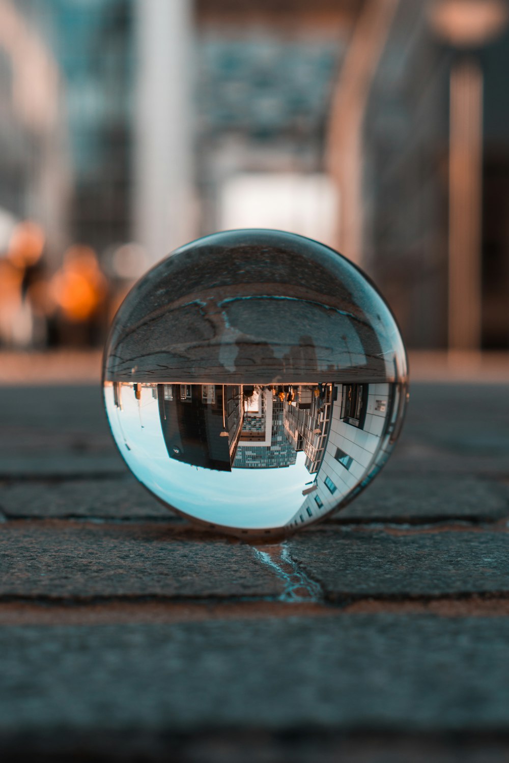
Q: Give the depth of the crystal sphere relative to the camera. Tell me briefly.
A: Roughly 0.311 m from the viewpoint.
Q: What is the distance between the camera and point <349, 356>? Tell me briefly.
A: Around 0.319 m.
Q: Can you tell how far point <337, 388> is from the camera? Tell me briefly.
A: Roughly 0.317 m.
Q: How far back from the lens is point <330, 455>? Answer in a sentence.
A: It's about 0.320 m away.
Q: Now find how far the crystal sphere seen at <254, 381> is from point <330, 455>. Answer in a sentence.
A: I get 0.029 m.
Q: Tell me the distance from the camera to point <292, 338>. Answer in a sentence.
A: Its depth is about 0.313 m.
